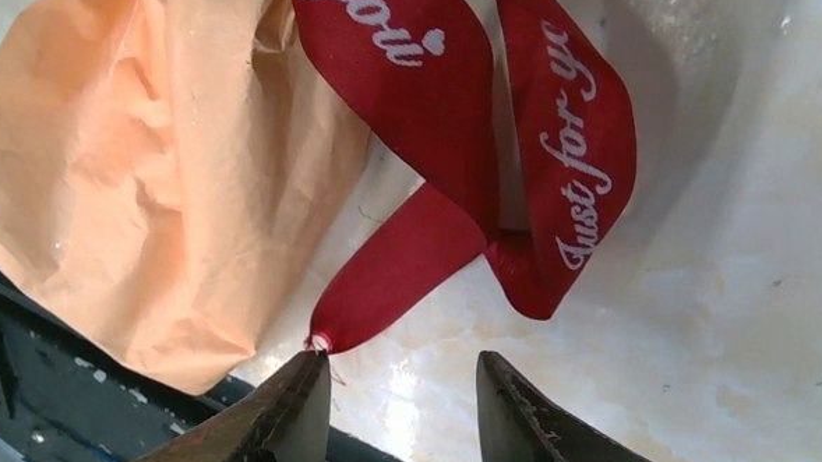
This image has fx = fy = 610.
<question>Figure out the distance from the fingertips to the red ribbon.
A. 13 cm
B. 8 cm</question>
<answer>B.</answer>
